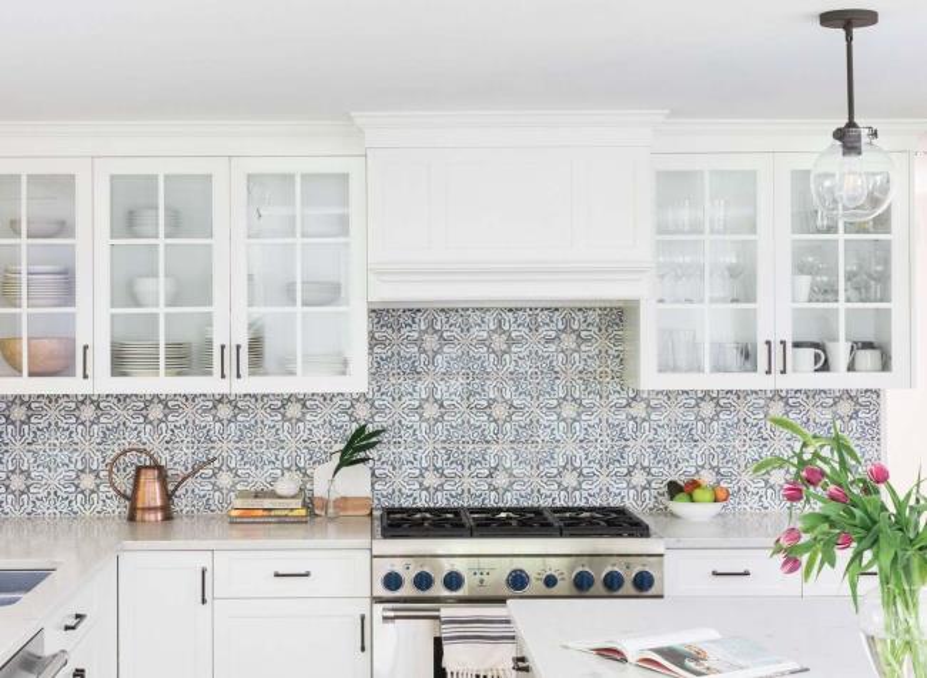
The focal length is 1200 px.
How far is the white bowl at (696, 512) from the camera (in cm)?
444.1
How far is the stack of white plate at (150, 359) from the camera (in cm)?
432.8
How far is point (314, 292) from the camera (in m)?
4.348
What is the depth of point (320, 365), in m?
4.344
